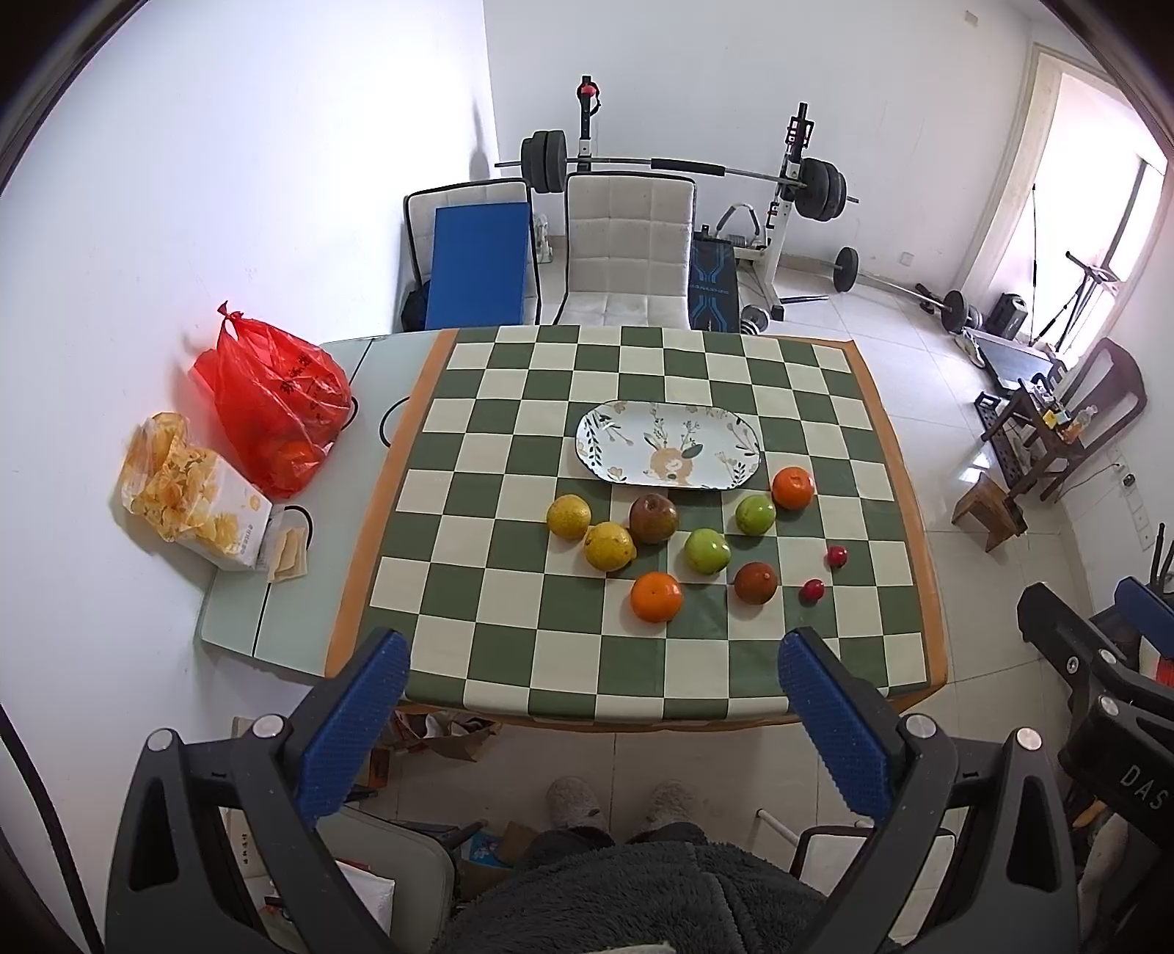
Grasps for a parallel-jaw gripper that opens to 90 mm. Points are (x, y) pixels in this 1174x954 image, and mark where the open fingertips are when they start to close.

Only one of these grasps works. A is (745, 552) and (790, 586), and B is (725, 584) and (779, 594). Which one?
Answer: B

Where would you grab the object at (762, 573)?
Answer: [[732, 567], [774, 606]]

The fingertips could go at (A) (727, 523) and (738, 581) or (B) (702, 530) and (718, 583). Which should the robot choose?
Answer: B

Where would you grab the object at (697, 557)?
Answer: [[671, 547], [734, 551]]

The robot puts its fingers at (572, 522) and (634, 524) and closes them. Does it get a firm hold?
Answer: No

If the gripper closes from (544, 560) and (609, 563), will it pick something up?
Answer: No

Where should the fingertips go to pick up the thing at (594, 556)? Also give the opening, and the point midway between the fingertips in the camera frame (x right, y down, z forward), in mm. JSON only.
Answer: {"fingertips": [[577, 549], [643, 553]], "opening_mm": 83, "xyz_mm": [24, 65, 555]}

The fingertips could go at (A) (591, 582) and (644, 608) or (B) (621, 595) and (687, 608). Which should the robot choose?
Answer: B

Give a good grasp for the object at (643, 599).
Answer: [[623, 589], [686, 613]]

